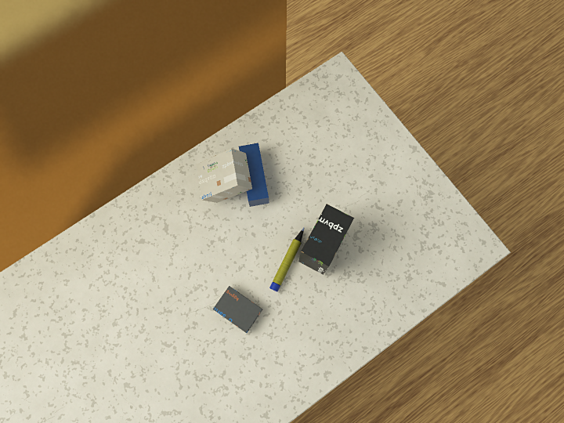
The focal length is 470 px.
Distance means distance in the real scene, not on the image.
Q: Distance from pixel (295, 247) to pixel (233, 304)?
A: about 6.1 in
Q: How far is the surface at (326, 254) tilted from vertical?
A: about 90 deg
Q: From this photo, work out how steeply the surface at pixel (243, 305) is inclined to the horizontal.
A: about 0 deg
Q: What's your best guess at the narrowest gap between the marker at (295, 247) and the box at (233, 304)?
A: about 1.5 in
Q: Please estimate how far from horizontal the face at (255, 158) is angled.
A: about 0 deg
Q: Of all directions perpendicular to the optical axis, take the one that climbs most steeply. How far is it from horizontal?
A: about 14 deg
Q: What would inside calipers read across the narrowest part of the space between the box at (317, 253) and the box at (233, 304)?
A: about 4.3 in
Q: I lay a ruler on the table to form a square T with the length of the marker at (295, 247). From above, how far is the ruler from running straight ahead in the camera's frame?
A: about 64 deg
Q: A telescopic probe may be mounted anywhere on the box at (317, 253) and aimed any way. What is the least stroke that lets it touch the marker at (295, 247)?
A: about 0.4 in
